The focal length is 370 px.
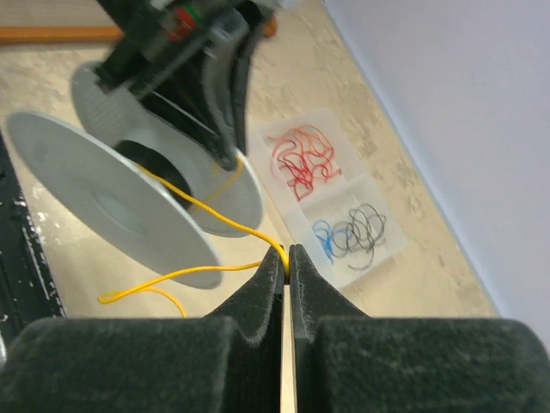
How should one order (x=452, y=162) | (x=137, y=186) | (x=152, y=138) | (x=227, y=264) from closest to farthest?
(x=137, y=186)
(x=152, y=138)
(x=227, y=264)
(x=452, y=162)

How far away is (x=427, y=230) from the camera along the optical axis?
0.76 metres

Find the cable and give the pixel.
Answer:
[196, 205]

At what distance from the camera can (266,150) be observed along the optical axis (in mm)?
594

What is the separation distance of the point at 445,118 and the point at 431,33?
172 millimetres

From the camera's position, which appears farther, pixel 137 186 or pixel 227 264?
pixel 227 264

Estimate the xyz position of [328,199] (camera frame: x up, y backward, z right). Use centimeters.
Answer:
(1.3, -67.3, 9.7)

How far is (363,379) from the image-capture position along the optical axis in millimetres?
30

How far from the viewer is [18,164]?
488mm

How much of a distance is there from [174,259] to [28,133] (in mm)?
133

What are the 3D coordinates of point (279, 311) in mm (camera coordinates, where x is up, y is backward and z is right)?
(-23, -81, 1)

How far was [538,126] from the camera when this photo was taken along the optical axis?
62.6 centimetres

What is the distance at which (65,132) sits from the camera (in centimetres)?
23.7

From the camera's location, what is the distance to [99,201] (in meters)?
0.30

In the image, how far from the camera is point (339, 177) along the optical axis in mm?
697

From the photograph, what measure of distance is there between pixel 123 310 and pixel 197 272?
0.772ft

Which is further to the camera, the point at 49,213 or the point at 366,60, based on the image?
the point at 366,60
